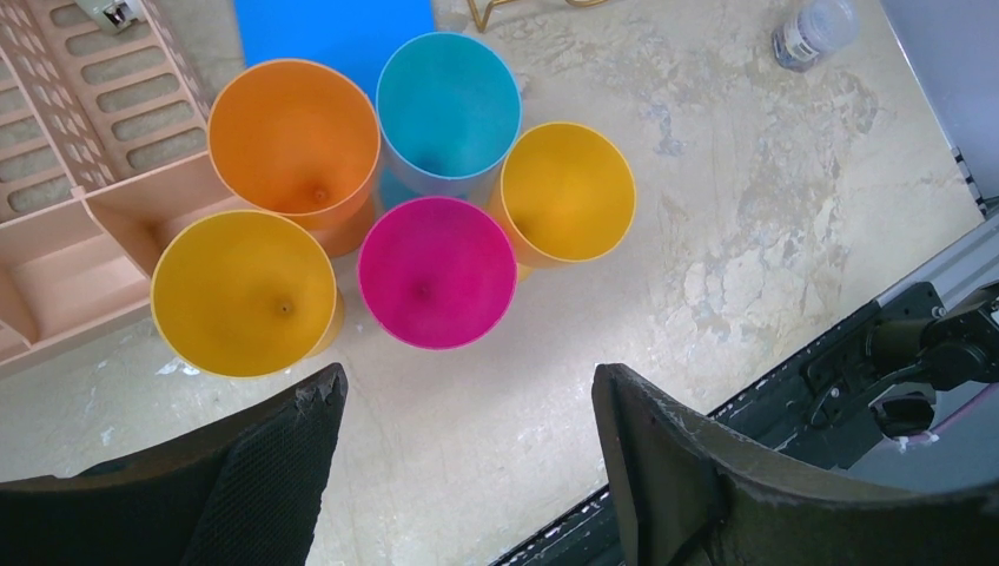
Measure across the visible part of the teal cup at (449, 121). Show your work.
Actual size ≈ 9.2 cm
Edge pixels: (449, 33), (449, 195)
Apparent size = 195 − 33 = 162 px
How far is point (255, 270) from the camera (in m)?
0.296
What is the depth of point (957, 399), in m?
0.553
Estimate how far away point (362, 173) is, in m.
0.336
